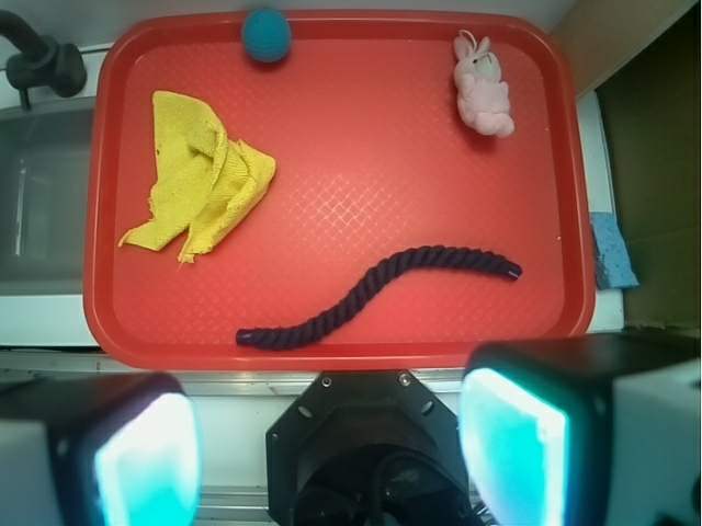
can see the red tray = True
distance camera to the pink plush rabbit = 27.2 centimetres
measured depth of pixel (x=652, y=212) = 27.3 centimetres
pixel (x=393, y=140) z-depth = 30.1 centimetres
teal crocheted ball (x, y) = (x=267, y=33)
